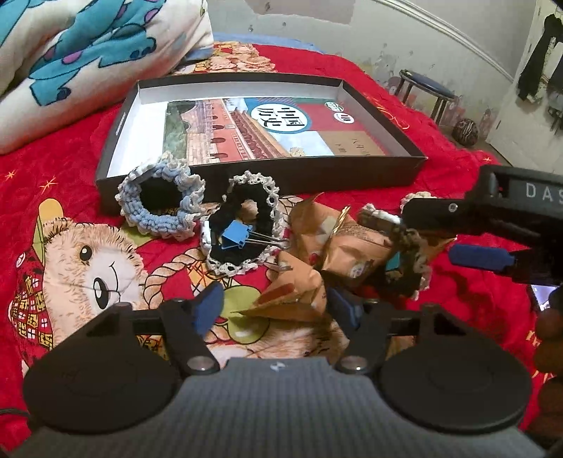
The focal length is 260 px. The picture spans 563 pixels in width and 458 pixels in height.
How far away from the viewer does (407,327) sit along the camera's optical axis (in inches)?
3.29

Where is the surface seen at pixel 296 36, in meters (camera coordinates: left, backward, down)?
(-0.084, -0.988, -0.866)

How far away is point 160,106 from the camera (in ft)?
0.990

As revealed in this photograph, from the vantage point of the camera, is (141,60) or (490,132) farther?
(490,132)

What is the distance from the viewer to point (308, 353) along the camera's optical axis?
0.483 feet

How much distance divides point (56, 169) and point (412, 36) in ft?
5.553

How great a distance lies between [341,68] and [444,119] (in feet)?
5.467

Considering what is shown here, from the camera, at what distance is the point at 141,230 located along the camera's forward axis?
0.179 meters

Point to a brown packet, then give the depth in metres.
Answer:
(295, 292), 0.139 metres

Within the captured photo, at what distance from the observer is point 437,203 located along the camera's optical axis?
0.404ft

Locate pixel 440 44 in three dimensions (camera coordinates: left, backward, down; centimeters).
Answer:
(-104.0, -114.1, -115.5)

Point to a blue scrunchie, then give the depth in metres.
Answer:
[160, 204], 0.193 metres

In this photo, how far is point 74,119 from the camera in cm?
27.0

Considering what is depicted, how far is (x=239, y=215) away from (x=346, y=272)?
0.096 metres

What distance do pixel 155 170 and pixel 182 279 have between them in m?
0.077

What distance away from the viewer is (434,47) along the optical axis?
1152 millimetres

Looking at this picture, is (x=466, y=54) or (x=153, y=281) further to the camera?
(x=466, y=54)

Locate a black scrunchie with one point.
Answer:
(269, 213)

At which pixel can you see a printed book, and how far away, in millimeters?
[271, 130], 295 millimeters

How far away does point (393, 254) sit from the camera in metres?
0.150

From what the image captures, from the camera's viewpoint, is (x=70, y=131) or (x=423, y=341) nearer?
(x=423, y=341)
